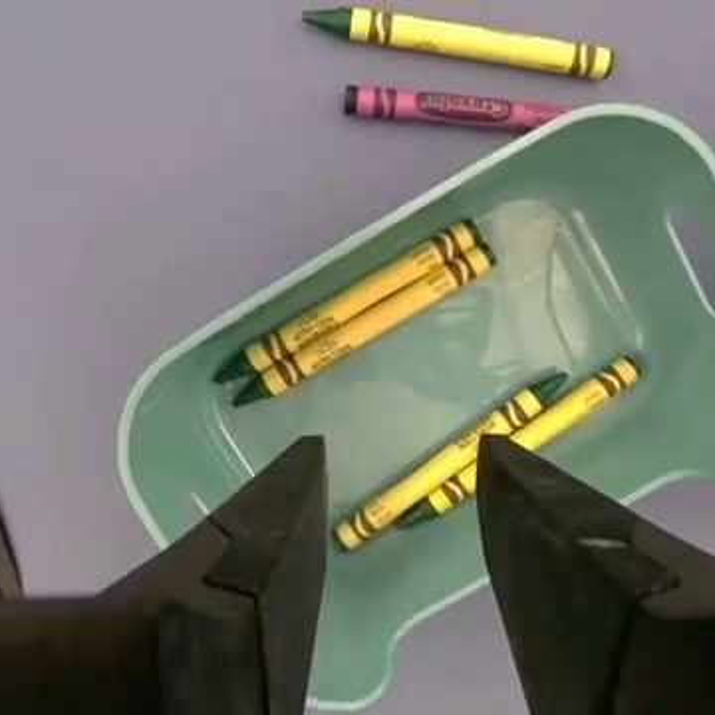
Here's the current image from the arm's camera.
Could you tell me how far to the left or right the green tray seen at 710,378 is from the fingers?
The lateral move that lines the hand up with the green tray seen at 710,378 is 92 mm right.

